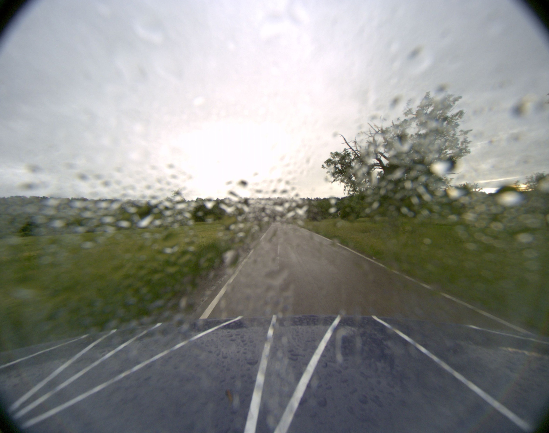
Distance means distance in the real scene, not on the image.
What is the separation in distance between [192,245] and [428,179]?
1363cm

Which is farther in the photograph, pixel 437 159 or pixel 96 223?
pixel 96 223

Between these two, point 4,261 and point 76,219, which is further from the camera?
point 76,219

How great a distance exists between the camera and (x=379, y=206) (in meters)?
14.0

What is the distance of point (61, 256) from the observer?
331 inches

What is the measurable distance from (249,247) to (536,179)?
71.2ft

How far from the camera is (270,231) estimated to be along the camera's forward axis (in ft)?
73.3

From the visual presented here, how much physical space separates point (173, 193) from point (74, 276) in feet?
169

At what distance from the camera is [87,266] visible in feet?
20.0

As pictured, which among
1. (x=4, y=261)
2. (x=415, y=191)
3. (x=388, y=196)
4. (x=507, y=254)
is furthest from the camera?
(x=388, y=196)

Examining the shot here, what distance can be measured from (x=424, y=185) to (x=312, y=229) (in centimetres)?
1089

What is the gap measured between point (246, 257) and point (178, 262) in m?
3.24

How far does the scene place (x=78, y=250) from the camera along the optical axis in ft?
30.5

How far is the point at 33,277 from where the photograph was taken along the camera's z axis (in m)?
4.70

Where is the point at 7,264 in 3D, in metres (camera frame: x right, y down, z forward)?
(-9.45, 1.62, 6.80)

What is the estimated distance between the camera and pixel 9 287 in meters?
3.94

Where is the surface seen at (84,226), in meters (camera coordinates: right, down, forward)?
(-44.91, 1.81, 45.38)

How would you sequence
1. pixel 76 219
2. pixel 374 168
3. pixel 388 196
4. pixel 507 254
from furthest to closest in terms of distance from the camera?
pixel 76 219, pixel 374 168, pixel 388 196, pixel 507 254

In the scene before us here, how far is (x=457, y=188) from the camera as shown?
63106mm

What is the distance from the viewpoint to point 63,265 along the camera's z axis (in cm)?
633

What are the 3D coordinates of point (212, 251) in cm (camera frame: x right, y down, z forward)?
(-244, 129, 744)

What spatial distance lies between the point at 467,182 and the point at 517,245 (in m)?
77.9

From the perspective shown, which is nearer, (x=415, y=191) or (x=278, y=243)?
(x=278, y=243)
